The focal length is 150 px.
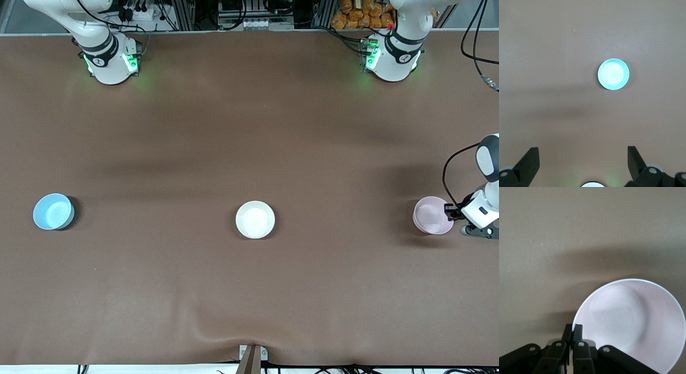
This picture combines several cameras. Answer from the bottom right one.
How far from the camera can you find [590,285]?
189 mm

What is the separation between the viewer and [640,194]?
0.180 meters

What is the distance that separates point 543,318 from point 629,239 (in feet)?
0.478

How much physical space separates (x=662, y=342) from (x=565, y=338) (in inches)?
4.29

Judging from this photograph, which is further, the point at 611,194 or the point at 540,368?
the point at 611,194

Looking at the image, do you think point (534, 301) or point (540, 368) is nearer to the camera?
point (540, 368)

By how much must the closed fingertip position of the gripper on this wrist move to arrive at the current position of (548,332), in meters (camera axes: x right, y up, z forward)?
(-0.038, -0.004, 0.030)

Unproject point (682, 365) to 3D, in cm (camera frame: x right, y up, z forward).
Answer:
(12.2, -11.5, 20.9)

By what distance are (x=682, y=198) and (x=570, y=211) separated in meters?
0.132

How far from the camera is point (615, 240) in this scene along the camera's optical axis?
184 mm

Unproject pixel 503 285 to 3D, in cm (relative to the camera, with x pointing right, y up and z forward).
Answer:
(-11.2, -0.6, 18.2)

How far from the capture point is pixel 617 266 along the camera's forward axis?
0.188 m

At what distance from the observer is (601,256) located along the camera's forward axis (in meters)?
0.186

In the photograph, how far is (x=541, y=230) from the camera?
0.581 ft

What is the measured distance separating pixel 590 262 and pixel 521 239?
0.087 m

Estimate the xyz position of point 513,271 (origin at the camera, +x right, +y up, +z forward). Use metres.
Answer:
(-0.098, 0.011, 0.180)

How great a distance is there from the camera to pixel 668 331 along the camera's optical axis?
16.6 cm

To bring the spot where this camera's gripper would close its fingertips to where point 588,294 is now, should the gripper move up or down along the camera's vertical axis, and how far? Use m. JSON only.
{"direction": "up", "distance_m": 0.047}

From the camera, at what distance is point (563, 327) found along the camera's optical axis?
0.634 feet

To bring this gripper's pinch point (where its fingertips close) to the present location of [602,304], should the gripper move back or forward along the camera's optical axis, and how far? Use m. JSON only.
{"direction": "forward", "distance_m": 0.024}

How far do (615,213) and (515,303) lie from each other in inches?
6.49

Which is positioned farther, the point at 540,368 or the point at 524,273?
the point at 524,273

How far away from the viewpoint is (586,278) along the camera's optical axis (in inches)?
7.38

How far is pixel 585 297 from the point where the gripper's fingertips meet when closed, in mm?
52

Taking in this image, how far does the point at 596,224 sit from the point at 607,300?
0.092m
